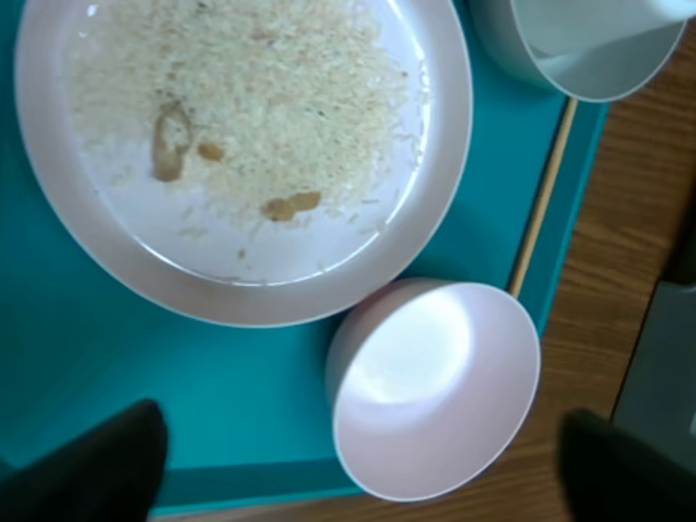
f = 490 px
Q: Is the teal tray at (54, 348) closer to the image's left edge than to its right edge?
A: yes
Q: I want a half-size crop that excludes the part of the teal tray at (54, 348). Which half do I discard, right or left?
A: left
